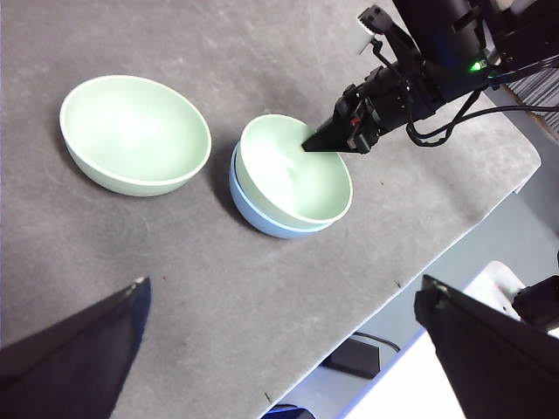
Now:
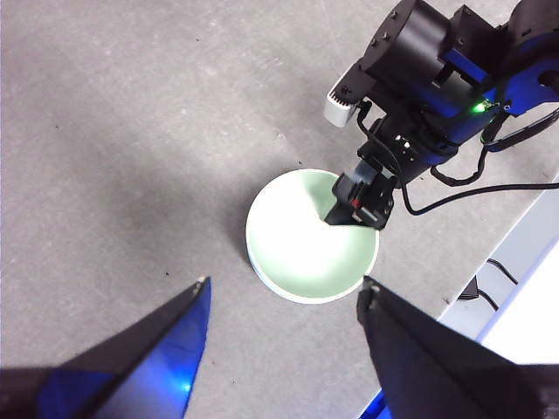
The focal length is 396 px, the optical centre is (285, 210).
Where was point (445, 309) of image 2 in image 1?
[395, 292]
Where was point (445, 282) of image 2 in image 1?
[398, 269]
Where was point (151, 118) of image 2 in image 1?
[148, 53]
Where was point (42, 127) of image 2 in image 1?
[33, 19]
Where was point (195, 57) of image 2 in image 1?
[200, 28]
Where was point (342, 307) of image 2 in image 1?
[306, 264]
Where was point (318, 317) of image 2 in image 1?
[281, 265]
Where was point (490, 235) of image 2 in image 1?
[435, 243]
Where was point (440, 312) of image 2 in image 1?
[392, 293]
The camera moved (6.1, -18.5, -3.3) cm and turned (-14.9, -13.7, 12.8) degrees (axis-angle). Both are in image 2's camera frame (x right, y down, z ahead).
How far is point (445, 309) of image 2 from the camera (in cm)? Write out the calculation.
Same point in image 1: (395, 292)
Lens distortion: small
Without the rotation = (395, 292) rotated by (14.9, 13.7, -12.8) degrees = (510, 151)
Parallax in y = 151 - 309 = -158 px
Pixels from centre = 151 - 210 = -59 px
Depth = (focal length * move down - pixels from centre * move ahead) / parallax = (396 * (-18.5) - (-59) * (-3.3)) / (-158) = (-7326 - 194.7) / (-158) = -7520.7 / (-158) = 47.6 cm
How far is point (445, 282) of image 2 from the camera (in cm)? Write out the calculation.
Same point in image 1: (398, 269)
Lens distortion: small
Without the rotation = (398, 269) rotated by (14.9, 13.7, -12.8) degrees = (510, 125)
Parallax in y = 125 - 282 = -157 px
Pixels from centre = 125 - 210 = -85 px
Depth = (focal length * move down - pixels from centre * move ahead) / parallax = (396 * (-18.5) - (-85) * (-3.3)) / (-157) = (-7326 - 280.5) / (-157) = -7606.5 / (-157) = 48.4 cm
